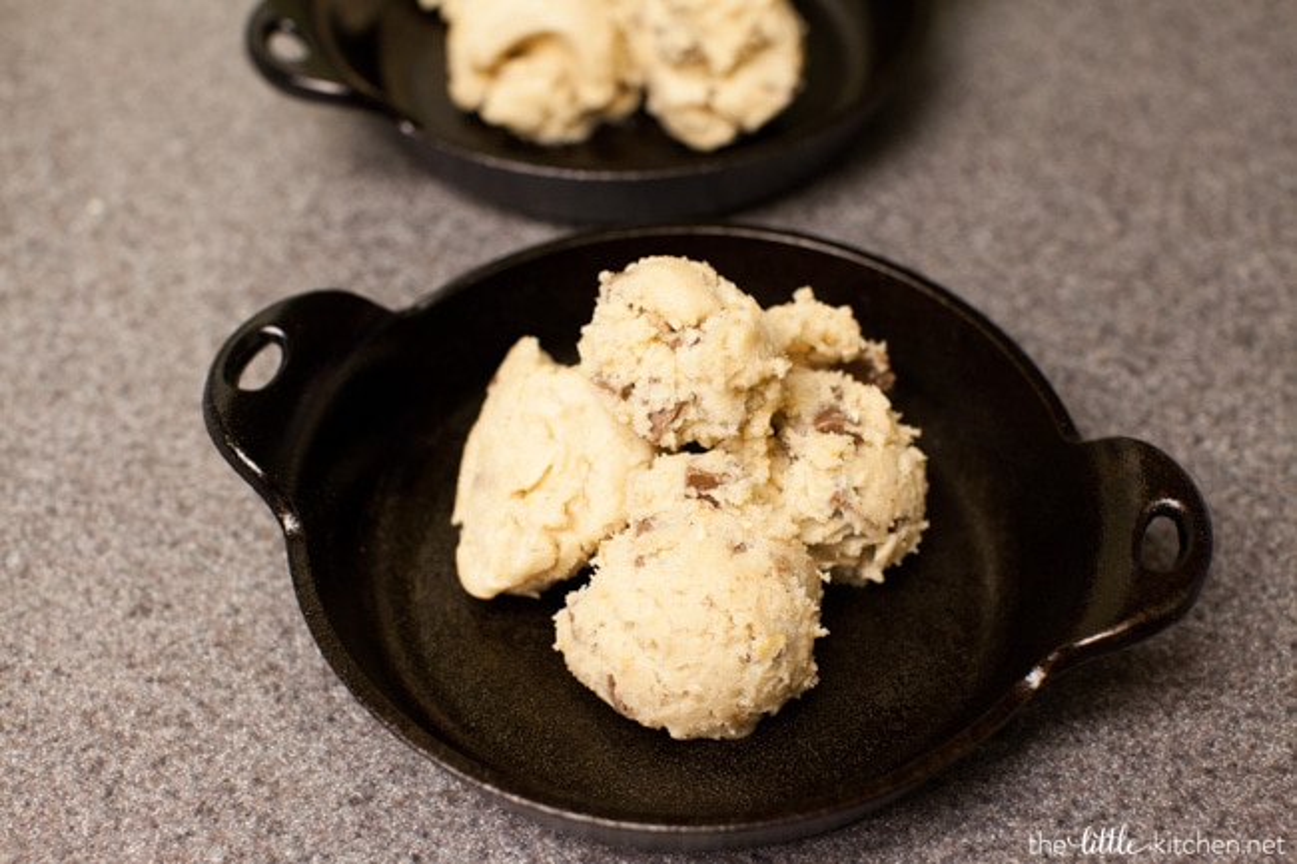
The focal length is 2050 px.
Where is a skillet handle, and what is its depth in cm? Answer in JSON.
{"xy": [1132, 547], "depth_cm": 38.0}
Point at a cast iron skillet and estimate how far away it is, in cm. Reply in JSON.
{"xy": [882, 641], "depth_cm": 40.8}
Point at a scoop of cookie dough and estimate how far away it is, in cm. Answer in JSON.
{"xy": [695, 623], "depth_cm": 37.4}
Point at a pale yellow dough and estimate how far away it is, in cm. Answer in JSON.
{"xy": [693, 491], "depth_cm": 39.1}
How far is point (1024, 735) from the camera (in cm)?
40.6
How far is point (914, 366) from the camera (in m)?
0.451
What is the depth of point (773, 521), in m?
0.393
